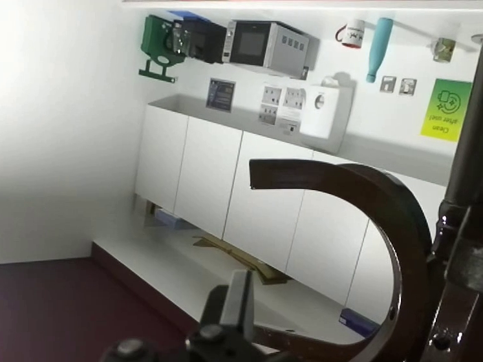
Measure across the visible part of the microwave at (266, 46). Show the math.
Real size ≈ 51.1 cm
Opposite edges: (225, 39), (306, 53)
Size in pixels = √((306 − 225)² + (53 − 39)²) = 82 px
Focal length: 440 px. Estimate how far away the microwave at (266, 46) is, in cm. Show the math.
Distance = focal length × real size / size in pixels = 440 × 51.1 / 82 = 274.2 cm
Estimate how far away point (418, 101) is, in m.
2.311
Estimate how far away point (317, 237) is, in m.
2.425
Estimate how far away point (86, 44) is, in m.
3.064
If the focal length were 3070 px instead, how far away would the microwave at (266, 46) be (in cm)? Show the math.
Distance = focal length × real size / size in pixels = 3070 × 51.1 / 82 = 1913.1 cm
